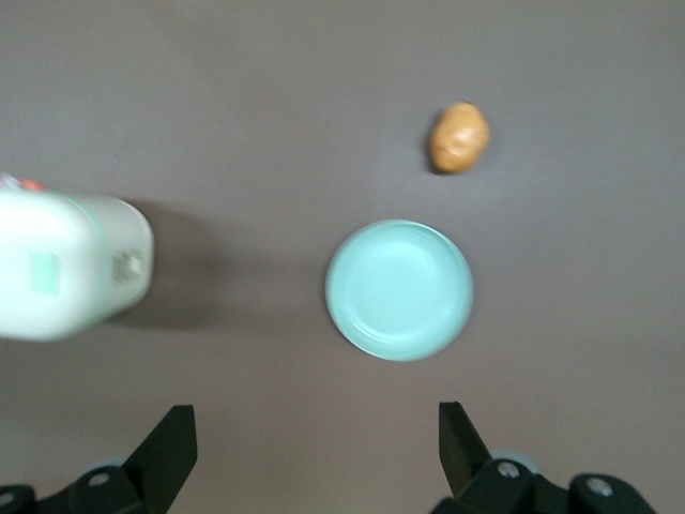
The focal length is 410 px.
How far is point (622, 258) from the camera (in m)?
0.593
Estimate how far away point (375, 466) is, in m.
0.637
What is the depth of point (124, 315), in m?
0.616
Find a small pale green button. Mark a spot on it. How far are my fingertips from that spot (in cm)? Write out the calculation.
Where the fingertips would meet: at (321, 399), depth ≈ 15.5 cm
Small pale green button: at (44, 261), depth ≈ 42.0 cm
Forward = object depth − fingertip depth = 42.0 − 15.5 = 26.5 cm
Right of the fingertips ≈ -30.2 cm
Down from the fingertips ≈ -4.9 cm
Straight-line distance = √(forward² + right² + down²) = √(26.5² + (-30.2)² + (-4.9)²) = 40.5 cm
